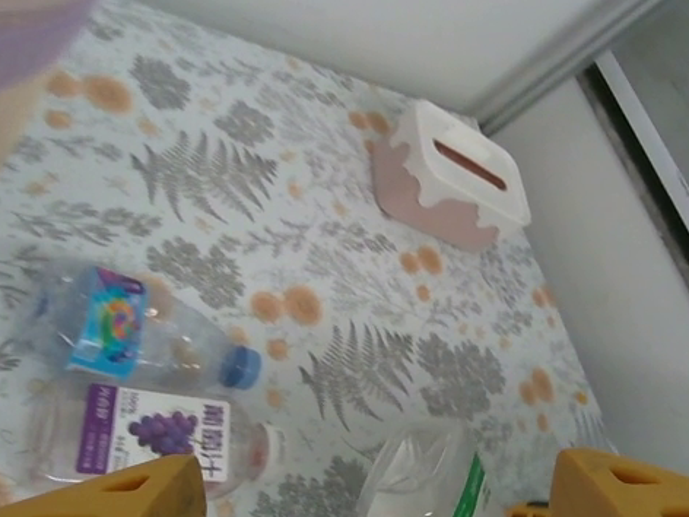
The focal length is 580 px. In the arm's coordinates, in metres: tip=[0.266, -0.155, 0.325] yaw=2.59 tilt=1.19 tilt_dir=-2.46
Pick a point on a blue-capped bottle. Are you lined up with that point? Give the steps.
Blue-capped bottle: pixel (139, 332)
Spot straight below the gripper: below the image
Gap right in the image ≈ 0.025 m
Gap up in the image ≈ 0.155 m
Image right, in the arm's axes = (cos(yaw), sin(yaw)) = (cos(2.59), sin(2.59)) = (-0.852, 0.524)
Image up, in the arm's axes = (-sin(yaw), cos(yaw)) = (-0.524, -0.852)
Move = gap right × image right + gap up × image up = 0.025 × (-0.852, 0.524) + 0.155 × (-0.524, -0.852) = (-0.103, -0.119) m
Goal = tip + move = (0.266, -0.155) + (-0.103, -0.119) = (0.163, -0.274) m
Length of the move = √((-0.103)² + (-0.119)²) = 0.157 m
Lined up (within 0.02 m)? 0.157 ≥ 0.02, so no
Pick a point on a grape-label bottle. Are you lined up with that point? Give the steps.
Grape-label bottle: pixel (154, 441)
Spot straight below the gripper: below the image
Gap right in the image ≈ 0.052 m
Gap up in the image ≈ 0.092 m
Image right, in the arm's axes = (cos(yaw), sin(yaw)) = (cos(2.59), sin(2.59)) = (-0.852, 0.524)
Image up, in the arm's axes = (-sin(yaw), cos(yaw)) = (-0.524, -0.852)
Move = gap right × image right + gap up × image up = 0.052 × (-0.852, 0.524) + 0.092 × (-0.524, -0.852) = (-0.093, -0.051) m
Goal = tip + move = (0.266, -0.155) + (-0.093, -0.051) = (0.173, -0.206) m
Length of the move = √((-0.093)² + (-0.051)²) = 0.106 m
Lined up (within 0.02 m)? 0.106 ≥ 0.02, so no
